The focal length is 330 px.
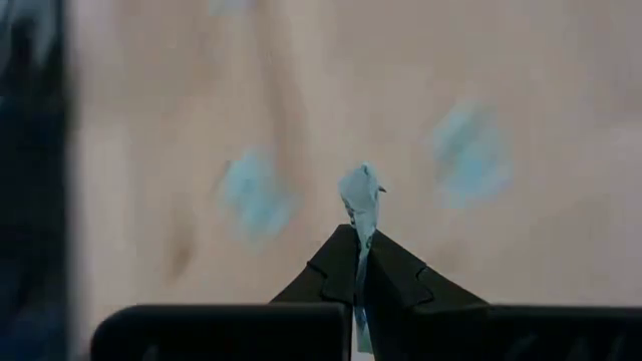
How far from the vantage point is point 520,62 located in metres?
0.21

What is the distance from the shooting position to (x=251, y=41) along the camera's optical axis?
245mm

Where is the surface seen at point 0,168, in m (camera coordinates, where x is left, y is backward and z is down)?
(0.263, -0.265, -0.011)

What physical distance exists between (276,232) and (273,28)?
0.15 metres

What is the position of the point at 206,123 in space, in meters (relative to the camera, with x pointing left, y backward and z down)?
(0.085, -0.240, -0.043)

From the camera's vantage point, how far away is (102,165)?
0.817ft

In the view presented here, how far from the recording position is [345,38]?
23.2 cm

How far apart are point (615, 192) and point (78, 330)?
0.36 meters

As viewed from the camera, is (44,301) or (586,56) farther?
(44,301)

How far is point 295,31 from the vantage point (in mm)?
240

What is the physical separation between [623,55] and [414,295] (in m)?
0.24

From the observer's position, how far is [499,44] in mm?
213

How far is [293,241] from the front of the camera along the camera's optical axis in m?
0.21

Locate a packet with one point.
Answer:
[362,196]

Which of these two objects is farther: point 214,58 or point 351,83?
point 214,58

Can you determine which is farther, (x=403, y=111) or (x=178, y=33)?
(x=178, y=33)

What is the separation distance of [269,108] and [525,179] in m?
0.17

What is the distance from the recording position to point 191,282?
0.731 feet
